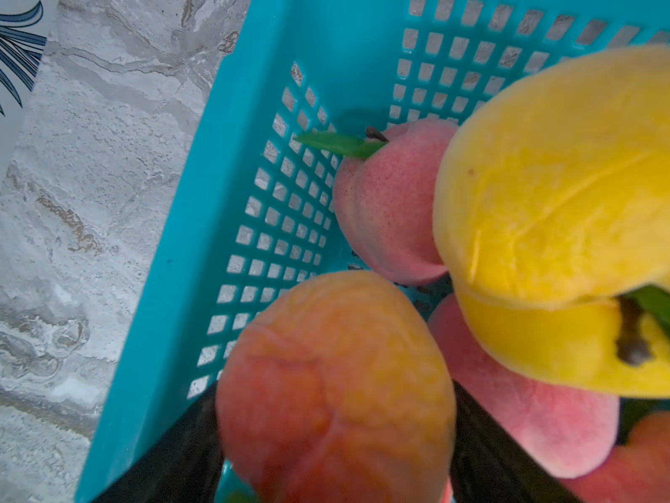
<question>How far into the scene is the spot at pixel (238, 421), counting from the camera? A rough figure will do.</question>
<answer>about 7 cm</answer>
<question>Using depth, how far is the spot at pixel (3, 44) from the spot at pixel (314, 93)? A rough figure will do.</question>
<answer>about 33 cm</answer>
<question>Estimate the true distance between the spot at pixel (29, 194) and the spot at pixel (238, 421). A rough figure will do.</question>
<answer>about 27 cm</answer>
<question>Distance, the spot at pixel (365, 46) to the spot at pixel (182, 355)? A rough figure will do.</question>
<answer>about 14 cm</answer>
<question>Check: the spot at pixel (182, 355) nearer than 5.3 cm to camera? (Y/N)</question>
<answer>N</answer>
<question>What is the depth value of the spot at pixel (421, 244)? A rough figure will do.</question>
<answer>about 12 cm</answer>
<question>Say the depth of the spot at pixel (314, 93). A rough figure will do.</question>
<answer>about 12 cm</answer>
